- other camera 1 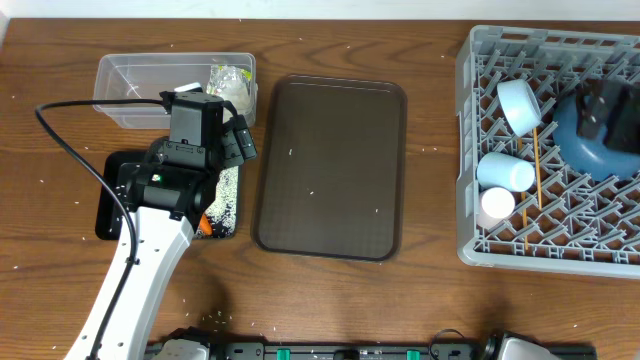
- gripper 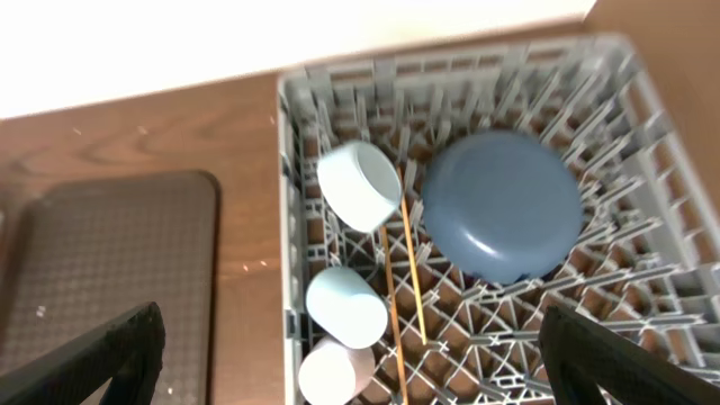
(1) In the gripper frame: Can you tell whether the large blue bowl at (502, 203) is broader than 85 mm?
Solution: Yes
